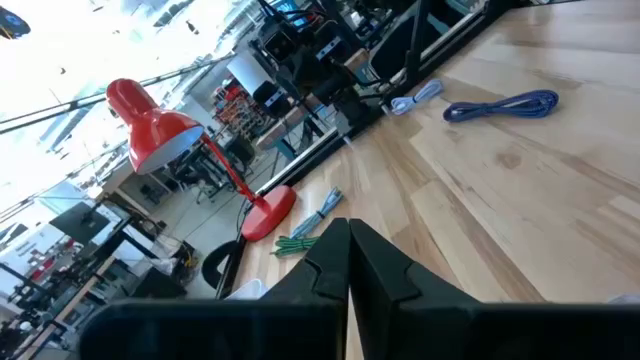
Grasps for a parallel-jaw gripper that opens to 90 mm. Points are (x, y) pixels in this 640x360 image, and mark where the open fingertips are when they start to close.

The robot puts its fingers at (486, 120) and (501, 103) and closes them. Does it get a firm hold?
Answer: Yes

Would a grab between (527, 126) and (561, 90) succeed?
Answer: No

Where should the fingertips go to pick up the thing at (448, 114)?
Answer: [[479, 126], [505, 96]]

